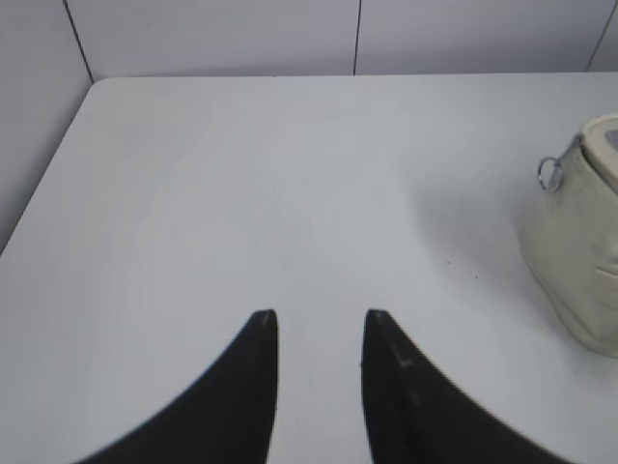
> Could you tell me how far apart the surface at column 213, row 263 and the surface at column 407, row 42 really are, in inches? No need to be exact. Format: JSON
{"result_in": 18}
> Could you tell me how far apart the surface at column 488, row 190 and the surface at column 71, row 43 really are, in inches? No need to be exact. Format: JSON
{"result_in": 22}
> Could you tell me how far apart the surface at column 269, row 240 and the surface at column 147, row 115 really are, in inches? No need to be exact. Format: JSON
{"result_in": 11}
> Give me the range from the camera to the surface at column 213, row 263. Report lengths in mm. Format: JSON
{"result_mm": 461}
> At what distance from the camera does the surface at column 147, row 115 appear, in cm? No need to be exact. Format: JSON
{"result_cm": 64}
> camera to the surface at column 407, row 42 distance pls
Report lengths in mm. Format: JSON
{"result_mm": 707}
